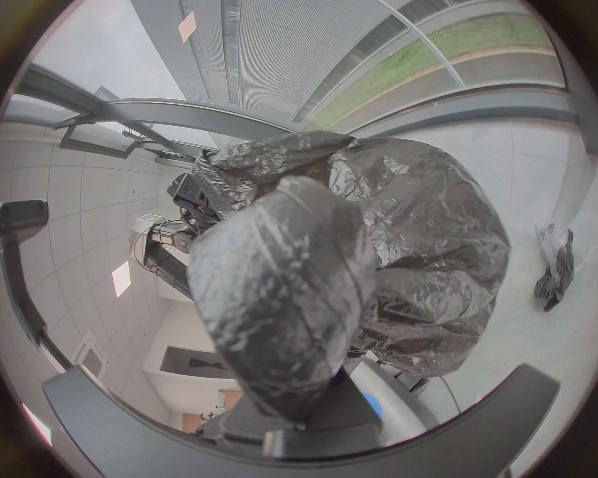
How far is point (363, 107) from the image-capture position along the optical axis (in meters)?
0.59

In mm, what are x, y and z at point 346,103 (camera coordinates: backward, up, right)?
(-598, 639, 223)

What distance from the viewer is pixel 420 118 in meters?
0.43

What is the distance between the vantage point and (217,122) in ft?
2.90

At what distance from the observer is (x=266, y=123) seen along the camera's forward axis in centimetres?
97.7

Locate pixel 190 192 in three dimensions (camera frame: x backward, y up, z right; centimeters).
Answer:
(-20.0, 6.9, -15.5)

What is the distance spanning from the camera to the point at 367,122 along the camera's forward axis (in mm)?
699

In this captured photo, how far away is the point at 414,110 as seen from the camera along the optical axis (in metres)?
0.45

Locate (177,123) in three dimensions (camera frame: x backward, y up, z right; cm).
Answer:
(-79.1, 79.9, -82.8)

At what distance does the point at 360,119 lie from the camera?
0.69 metres

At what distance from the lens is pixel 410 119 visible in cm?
46.8

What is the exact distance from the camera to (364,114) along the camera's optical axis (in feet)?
2.09

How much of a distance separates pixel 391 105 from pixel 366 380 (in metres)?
0.96
